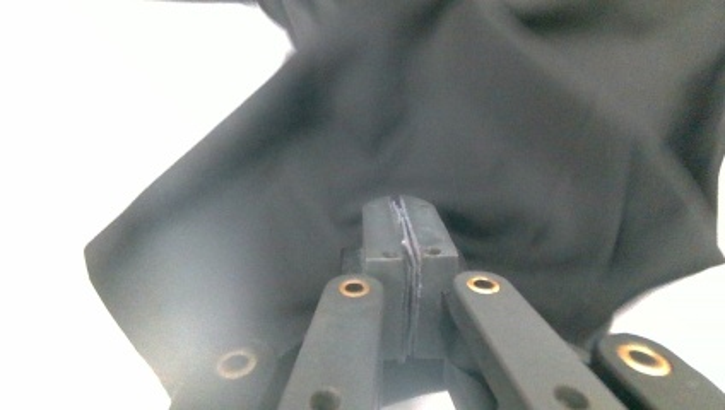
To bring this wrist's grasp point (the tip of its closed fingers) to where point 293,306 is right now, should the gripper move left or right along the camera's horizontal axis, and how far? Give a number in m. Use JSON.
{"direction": "left", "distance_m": 0.030}

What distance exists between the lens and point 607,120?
0.443 feet

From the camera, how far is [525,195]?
0.124 m

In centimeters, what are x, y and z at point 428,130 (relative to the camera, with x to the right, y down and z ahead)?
(2.7, -3.0, 14.9)

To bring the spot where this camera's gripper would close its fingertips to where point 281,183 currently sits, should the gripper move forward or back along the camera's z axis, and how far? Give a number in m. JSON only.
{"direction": "forward", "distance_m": 0.034}

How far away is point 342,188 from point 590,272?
87 mm

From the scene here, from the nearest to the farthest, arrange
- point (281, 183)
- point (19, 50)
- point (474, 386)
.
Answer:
1. point (474, 386)
2. point (281, 183)
3. point (19, 50)

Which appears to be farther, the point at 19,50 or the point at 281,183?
the point at 19,50

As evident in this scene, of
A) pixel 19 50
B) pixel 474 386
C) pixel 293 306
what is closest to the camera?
pixel 474 386

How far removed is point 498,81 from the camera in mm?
151

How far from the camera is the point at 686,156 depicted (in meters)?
0.139

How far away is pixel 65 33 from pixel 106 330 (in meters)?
0.188

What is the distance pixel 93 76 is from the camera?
7.54 inches

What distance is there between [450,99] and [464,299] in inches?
4.20

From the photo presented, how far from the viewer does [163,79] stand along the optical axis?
186 mm

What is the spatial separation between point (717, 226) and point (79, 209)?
237mm

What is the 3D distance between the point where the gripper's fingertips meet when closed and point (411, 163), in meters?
0.041

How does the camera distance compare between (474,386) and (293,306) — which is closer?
(474,386)

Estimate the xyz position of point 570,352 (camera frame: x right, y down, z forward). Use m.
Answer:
(0.030, 0.022, 0.053)

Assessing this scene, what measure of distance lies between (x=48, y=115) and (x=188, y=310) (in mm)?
139

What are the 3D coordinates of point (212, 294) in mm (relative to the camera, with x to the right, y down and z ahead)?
(-49, 30, 123)

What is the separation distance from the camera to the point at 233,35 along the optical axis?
0.197 metres

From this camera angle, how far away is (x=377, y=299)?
2.61 inches

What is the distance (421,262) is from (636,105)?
137 millimetres

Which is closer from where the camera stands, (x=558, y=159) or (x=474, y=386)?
(x=474, y=386)

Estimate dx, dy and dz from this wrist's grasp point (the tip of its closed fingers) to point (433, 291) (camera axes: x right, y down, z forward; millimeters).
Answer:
(6, 12, -35)

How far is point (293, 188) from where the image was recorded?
144 millimetres
